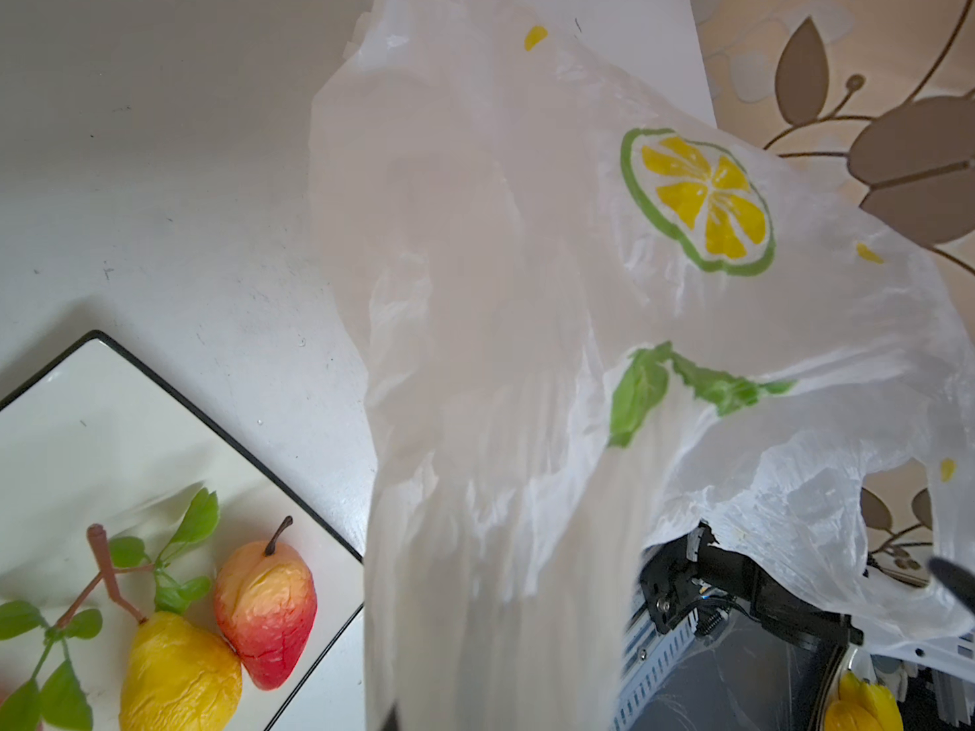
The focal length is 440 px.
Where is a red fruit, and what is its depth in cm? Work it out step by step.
Position in the image: (266, 595)
Edge pixels: (245, 545), (290, 673)
Size in pixels = √((290 - 245)² + (673 - 545)²) = 136 px
True size ≈ 6.9 cm
Distance from the camera = focal length · true size / size in pixels = 440 · 6.9 / 136 = 22.3 cm
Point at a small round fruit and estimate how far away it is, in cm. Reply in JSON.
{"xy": [182, 687], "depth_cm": 20.6}
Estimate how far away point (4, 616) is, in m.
0.206
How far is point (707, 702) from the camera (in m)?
0.512
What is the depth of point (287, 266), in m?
0.287
